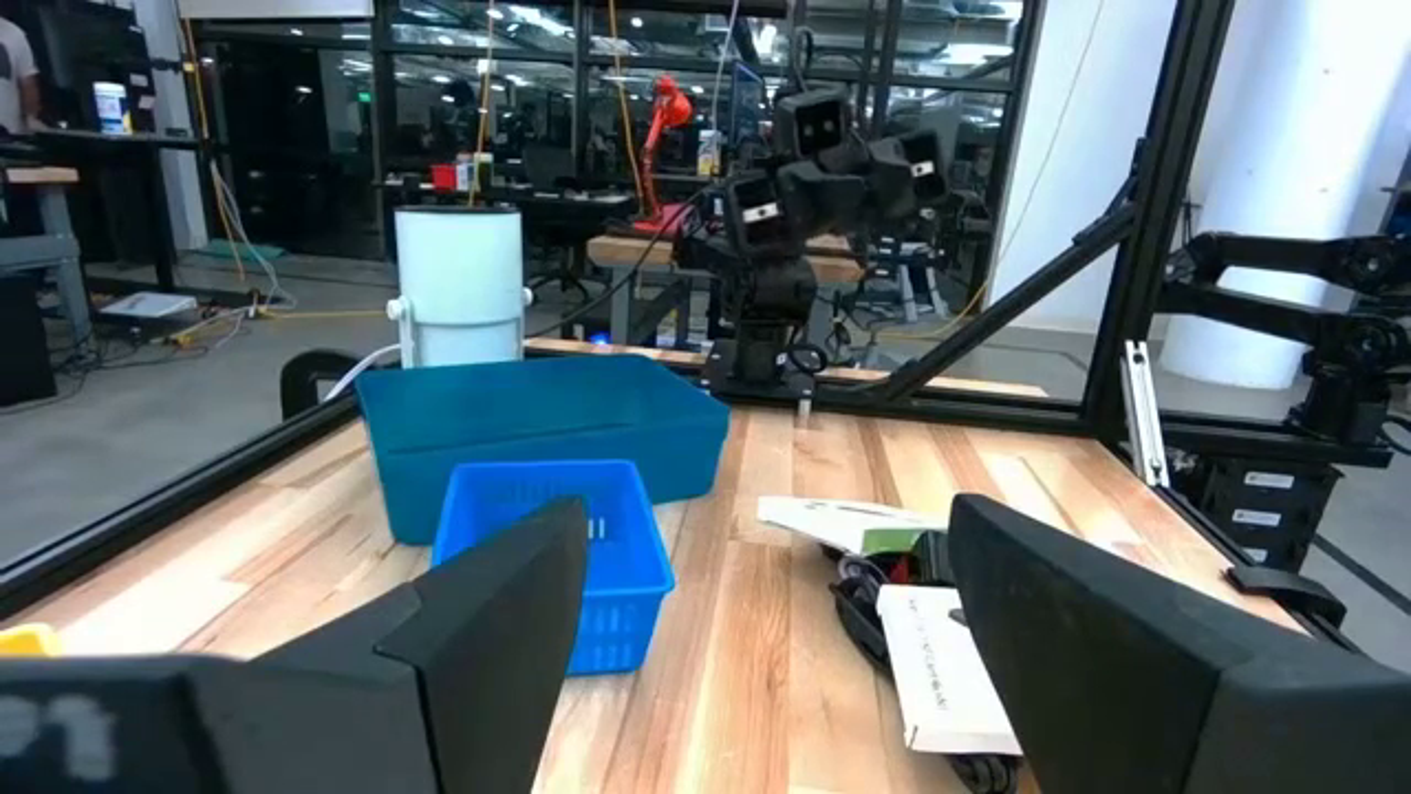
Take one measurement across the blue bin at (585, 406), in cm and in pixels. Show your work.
Actual span ≈ 24.3 cm
Edges: (376, 459), (726, 434)
Span in pixels = √((726 − 376)² + (459 − 434)²) = 351 px
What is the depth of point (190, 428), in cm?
265.2
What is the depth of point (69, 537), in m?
0.415
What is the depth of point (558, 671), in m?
0.093
